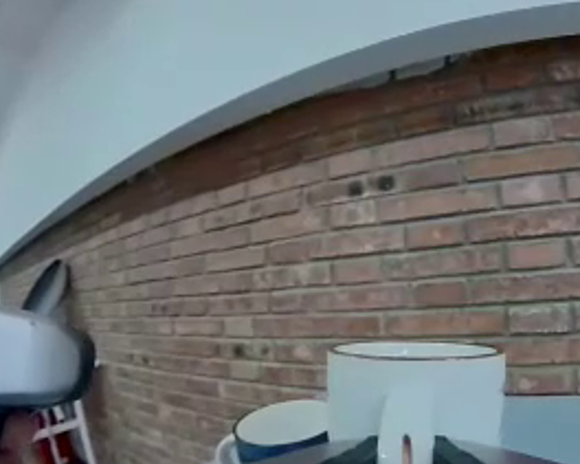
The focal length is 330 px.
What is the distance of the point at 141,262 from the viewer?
1176 mm

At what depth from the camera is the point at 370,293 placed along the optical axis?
0.646 meters

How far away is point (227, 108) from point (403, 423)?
0.799 metres

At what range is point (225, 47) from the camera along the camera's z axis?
2.636 feet

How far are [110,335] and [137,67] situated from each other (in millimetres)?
971

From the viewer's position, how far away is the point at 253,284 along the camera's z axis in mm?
841

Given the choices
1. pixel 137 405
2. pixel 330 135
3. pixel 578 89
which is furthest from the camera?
pixel 137 405

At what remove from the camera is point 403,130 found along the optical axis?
63.7 cm

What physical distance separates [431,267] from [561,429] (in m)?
0.357

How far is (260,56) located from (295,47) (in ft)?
0.308

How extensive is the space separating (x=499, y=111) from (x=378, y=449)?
631 mm

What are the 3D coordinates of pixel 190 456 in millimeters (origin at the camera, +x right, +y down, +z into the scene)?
(-374, 712, 995)

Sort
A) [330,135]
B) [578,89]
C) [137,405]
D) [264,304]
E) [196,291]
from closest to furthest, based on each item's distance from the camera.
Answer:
[578,89], [330,135], [264,304], [196,291], [137,405]

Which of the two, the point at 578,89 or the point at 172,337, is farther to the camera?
the point at 172,337

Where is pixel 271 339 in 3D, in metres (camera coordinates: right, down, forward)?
(-0.052, 0.254, 0.794)

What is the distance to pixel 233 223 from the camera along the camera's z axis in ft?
2.952

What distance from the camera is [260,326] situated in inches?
32.22

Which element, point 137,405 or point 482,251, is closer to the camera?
point 482,251

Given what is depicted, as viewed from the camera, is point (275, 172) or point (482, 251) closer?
point (482, 251)

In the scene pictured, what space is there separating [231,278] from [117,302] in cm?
66.3

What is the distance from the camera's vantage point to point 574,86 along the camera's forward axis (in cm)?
43.8

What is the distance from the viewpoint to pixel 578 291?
405 mm

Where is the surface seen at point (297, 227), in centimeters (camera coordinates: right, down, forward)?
(1.6, -1.0, 77.2)
